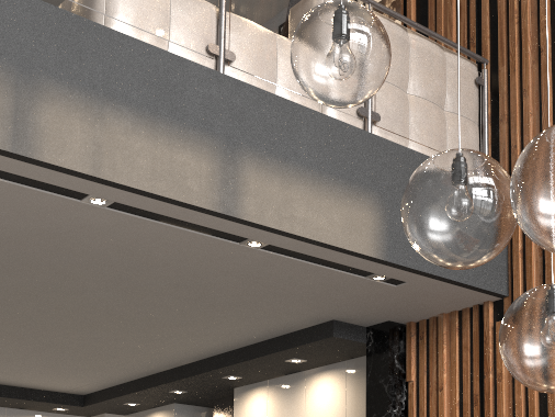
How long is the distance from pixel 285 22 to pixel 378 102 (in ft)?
1.95

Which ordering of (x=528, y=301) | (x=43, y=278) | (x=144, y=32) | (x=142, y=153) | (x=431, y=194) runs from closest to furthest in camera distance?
(x=431, y=194) → (x=528, y=301) → (x=142, y=153) → (x=144, y=32) → (x=43, y=278)

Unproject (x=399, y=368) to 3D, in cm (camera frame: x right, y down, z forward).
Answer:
(70, 90, 545)

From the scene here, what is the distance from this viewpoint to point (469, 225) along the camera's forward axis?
186 cm

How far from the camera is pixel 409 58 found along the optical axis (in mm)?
5094

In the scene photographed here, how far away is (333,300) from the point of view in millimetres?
5141

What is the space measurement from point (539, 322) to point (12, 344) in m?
4.95

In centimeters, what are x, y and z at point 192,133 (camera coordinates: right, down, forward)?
(-33, -28, 405)

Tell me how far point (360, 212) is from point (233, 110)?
74 cm

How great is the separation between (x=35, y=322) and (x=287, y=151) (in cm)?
225

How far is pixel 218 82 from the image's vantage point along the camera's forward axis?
4.21 meters

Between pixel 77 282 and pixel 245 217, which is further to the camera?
pixel 77 282

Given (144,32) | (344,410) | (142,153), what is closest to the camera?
(142,153)

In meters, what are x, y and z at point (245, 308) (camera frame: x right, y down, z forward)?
(-0.18, 0.55, 5.36)

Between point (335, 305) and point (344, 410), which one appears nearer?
point (335, 305)

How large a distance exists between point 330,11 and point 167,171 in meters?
2.18

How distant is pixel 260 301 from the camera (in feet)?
17.1

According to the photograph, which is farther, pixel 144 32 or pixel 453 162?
pixel 144 32

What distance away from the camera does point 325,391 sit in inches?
242

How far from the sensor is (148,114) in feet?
13.0

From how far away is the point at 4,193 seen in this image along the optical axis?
392 centimetres

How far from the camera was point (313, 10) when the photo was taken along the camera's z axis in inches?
72.8

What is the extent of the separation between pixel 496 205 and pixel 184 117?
7.70 ft
